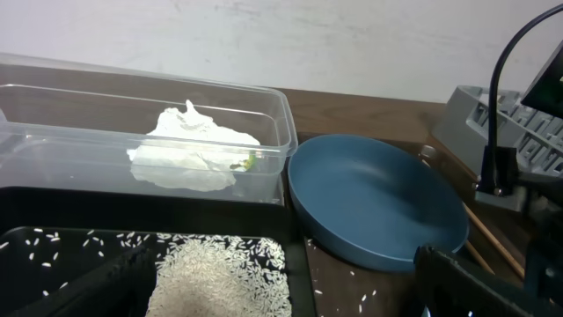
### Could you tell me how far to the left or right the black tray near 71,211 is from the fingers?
0.188 m to the left.

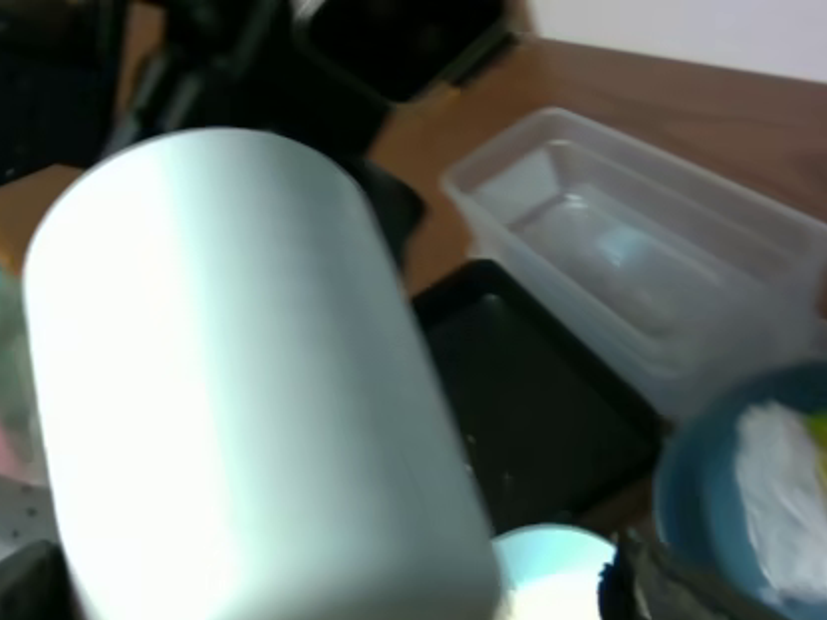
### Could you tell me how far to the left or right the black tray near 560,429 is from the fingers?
0.175 m to the right.

